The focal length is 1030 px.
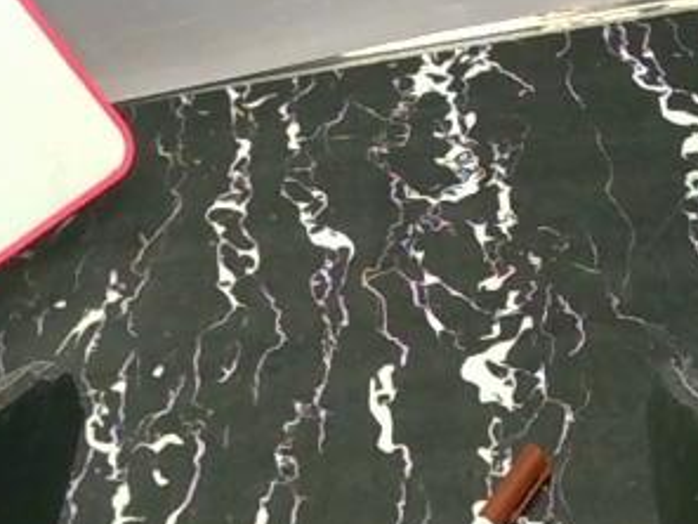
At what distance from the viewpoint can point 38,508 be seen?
5.40 inches

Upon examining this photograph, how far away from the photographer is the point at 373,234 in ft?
1.907

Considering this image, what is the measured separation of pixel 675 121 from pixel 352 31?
0.247 meters

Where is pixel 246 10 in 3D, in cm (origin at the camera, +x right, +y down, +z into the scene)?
(-7.1, -17.6, 72.5)

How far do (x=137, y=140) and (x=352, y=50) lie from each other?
0.533 feet

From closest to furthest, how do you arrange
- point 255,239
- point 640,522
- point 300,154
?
point 640,522
point 255,239
point 300,154

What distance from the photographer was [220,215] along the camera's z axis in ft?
2.036

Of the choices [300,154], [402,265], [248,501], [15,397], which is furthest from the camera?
[300,154]

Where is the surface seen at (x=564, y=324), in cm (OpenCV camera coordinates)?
(10.8, 3.1, 50.4)

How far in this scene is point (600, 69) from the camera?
65.0 centimetres

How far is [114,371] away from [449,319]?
178 millimetres

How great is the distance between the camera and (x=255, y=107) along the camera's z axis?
27.44 inches

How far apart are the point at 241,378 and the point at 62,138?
200 millimetres

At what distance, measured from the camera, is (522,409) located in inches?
18.65

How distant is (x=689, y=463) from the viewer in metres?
0.125

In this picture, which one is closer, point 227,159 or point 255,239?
point 255,239

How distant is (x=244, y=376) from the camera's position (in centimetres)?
52.5

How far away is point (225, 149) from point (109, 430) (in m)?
0.223

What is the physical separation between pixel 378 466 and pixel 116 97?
39.9cm

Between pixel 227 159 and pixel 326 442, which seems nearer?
pixel 326 442

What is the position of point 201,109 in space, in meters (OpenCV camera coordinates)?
(-0.100, -0.104, 0.710)

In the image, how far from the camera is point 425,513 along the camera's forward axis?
1.460 feet

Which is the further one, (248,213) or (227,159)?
(227,159)
